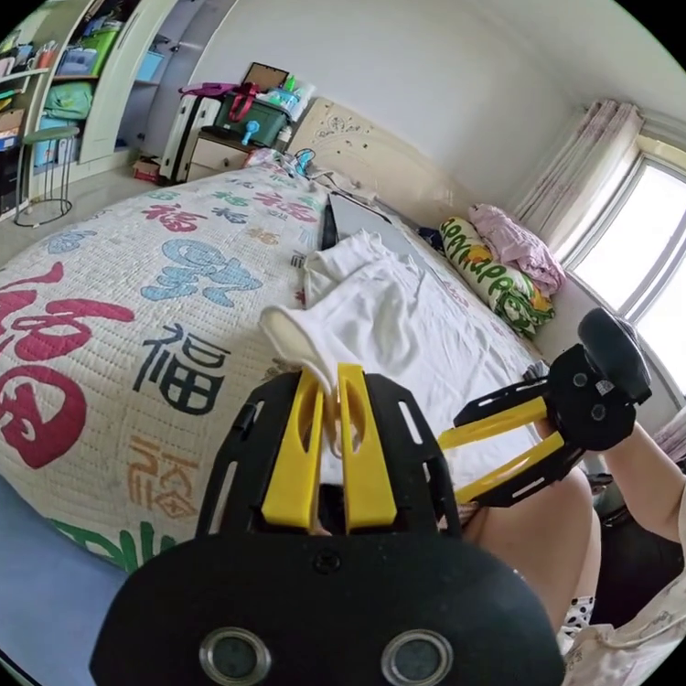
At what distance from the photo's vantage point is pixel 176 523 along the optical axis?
0.225 meters

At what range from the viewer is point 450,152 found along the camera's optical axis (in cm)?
263.4

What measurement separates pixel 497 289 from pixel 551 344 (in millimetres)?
878

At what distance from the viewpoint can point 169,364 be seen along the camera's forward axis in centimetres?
28.4

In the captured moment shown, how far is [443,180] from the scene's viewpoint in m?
2.845

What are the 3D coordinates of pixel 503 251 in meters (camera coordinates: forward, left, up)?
(2.004, -1.450, 0.848)

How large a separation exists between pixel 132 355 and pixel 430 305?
0.866 metres

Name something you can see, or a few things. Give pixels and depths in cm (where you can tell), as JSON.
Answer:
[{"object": "white long sleeve", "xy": [402, 323], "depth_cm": 61.7}, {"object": "patterned bed quilt", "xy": [74, 342]}, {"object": "grey mat", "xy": [352, 218]}]

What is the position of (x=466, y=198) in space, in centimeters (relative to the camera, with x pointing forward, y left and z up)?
(296.0, -165.7, 196.8)

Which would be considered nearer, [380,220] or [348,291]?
[348,291]

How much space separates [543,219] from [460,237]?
1.175m

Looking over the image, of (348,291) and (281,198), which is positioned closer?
(348,291)

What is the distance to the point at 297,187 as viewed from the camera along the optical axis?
1.648 metres

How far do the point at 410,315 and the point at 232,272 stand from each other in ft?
1.488

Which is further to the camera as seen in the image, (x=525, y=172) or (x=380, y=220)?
(x=525, y=172)

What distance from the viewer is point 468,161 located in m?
2.686

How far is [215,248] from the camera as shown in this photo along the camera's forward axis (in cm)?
55.5

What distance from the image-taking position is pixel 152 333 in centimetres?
29.7
